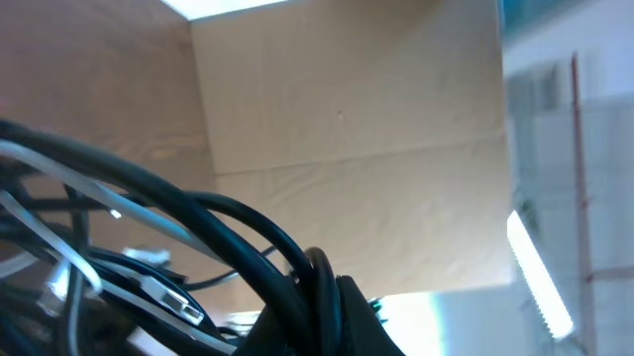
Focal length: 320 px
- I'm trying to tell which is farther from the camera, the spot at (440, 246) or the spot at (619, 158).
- the spot at (619, 158)
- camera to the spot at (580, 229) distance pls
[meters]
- 2.721 metres
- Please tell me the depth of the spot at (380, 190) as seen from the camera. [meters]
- 0.881 metres
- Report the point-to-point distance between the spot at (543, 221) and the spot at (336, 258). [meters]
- 2.645 metres
